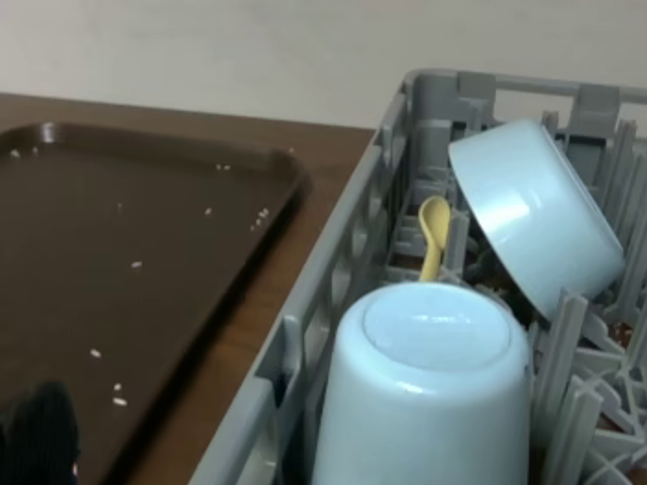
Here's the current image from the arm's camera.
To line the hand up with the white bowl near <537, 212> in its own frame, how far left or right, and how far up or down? Right by 84 mm, down by 49 mm.
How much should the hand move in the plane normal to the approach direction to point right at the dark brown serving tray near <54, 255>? Left by 213 mm, down by 130 mm.
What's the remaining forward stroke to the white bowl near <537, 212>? 188 mm.
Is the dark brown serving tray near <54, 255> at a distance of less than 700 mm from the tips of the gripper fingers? Yes.
